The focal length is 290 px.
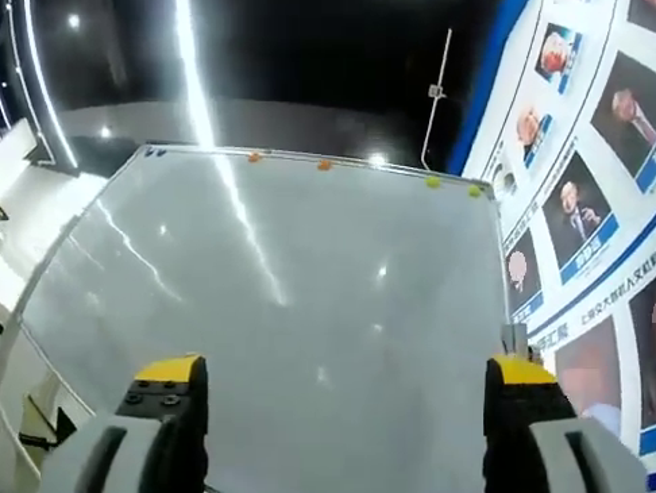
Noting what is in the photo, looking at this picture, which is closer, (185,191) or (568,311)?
(568,311)

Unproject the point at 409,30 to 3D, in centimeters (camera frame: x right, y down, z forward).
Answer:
(48.7, -133.5, 132.9)

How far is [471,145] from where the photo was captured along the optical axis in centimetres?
134.6

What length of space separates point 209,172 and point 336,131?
1669 millimetres

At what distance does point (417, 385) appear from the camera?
11.16 inches

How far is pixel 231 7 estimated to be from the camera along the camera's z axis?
137.3 centimetres

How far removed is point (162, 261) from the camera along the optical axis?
0.413m

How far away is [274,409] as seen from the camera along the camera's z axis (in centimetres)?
27.6

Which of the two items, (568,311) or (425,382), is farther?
(568,311)

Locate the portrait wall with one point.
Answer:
[626, 177]

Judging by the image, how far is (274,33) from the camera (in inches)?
59.74

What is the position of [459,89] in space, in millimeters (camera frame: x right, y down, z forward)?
(852, -1025, 1509)

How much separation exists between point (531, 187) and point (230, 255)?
0.728 meters

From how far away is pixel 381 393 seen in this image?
28.2cm

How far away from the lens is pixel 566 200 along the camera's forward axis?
0.430 m

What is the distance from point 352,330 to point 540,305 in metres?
0.437

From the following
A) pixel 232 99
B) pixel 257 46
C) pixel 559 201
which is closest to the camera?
pixel 559 201

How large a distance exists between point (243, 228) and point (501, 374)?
1.389ft
